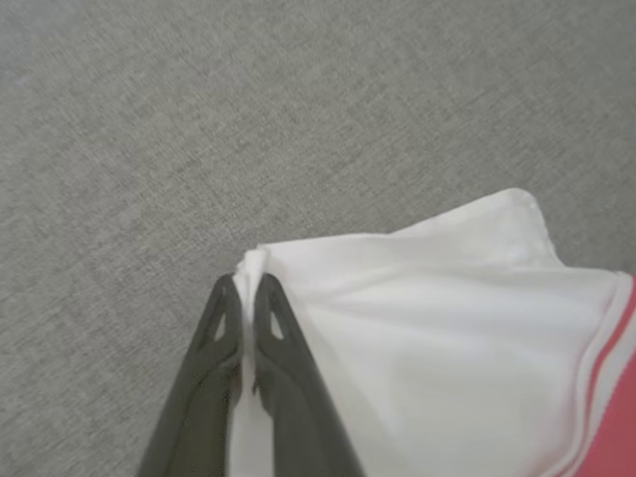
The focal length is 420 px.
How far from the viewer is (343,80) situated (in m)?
0.14

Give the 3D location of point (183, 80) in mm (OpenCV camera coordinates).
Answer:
(-43, -52, 130)

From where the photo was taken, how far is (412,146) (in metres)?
0.14

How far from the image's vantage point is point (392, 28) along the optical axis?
0.15 meters

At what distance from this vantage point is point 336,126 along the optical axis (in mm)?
139

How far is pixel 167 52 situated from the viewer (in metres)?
0.13

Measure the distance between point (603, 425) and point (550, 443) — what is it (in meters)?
0.02

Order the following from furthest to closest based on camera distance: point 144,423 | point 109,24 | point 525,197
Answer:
point 525,197, point 109,24, point 144,423

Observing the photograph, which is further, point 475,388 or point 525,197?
point 525,197

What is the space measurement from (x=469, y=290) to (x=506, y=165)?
0.164ft

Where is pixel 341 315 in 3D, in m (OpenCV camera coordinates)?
(0.006, 0.022, 0.119)

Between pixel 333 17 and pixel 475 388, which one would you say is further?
pixel 333 17

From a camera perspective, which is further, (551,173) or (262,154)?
(551,173)

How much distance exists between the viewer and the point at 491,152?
151mm

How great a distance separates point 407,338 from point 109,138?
0.351 feet

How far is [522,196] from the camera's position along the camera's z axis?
0.489 ft

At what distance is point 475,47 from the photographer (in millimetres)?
157

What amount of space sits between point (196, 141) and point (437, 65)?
87 mm

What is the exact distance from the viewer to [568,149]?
15.9cm

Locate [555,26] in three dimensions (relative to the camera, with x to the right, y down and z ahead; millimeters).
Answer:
(87, -78, 168)

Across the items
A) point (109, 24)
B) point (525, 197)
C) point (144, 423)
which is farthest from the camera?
point (525, 197)

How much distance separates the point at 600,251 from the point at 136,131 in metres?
0.16

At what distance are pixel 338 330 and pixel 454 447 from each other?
1.84 inches
